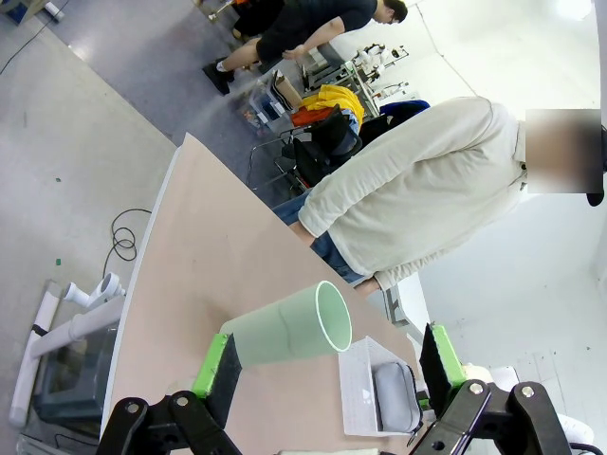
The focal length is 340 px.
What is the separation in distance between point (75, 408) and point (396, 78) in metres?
6.01

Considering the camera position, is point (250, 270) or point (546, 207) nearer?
point (250, 270)

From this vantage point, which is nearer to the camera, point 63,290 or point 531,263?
point 63,290

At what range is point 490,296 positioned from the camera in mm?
3426

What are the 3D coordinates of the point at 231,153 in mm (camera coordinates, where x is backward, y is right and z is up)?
(-2346, -562, 656)

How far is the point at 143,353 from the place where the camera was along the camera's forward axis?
0.33 m

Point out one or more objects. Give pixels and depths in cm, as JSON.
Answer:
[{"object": "cup", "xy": [285, 332], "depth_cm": 38.4}]

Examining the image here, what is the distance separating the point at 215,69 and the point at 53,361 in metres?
2.37

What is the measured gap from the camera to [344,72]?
15.838ft

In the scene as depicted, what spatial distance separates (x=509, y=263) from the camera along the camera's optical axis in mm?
3125

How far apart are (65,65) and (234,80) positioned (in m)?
1.79

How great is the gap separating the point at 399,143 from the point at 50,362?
115.5cm

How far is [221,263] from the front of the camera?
0.50 meters

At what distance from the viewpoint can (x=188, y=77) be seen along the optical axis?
2184mm

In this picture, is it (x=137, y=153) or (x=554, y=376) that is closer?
(x=137, y=153)

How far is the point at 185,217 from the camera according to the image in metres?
0.47

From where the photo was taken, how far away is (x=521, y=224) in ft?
9.07

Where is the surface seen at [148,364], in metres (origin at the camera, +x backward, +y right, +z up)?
(-0.327, -0.175, -0.130)
